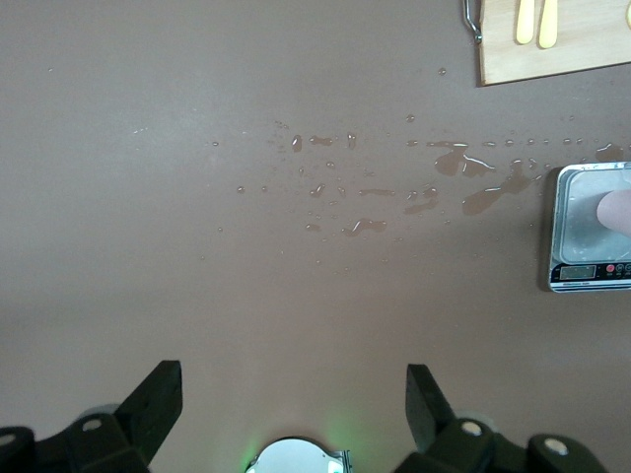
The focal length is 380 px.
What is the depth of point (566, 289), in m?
0.610
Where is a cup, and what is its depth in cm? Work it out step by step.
Position in the image: (615, 210)
Edges: (613, 191), (613, 230)
Apparent span = 230 − 191 = 39 px
True span ≈ 5.7 cm
Distance from the camera = focal length × true span / apparent span = 380 × 5.7 / 39 = 55.5 cm
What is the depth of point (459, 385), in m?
0.684
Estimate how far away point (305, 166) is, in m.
0.596
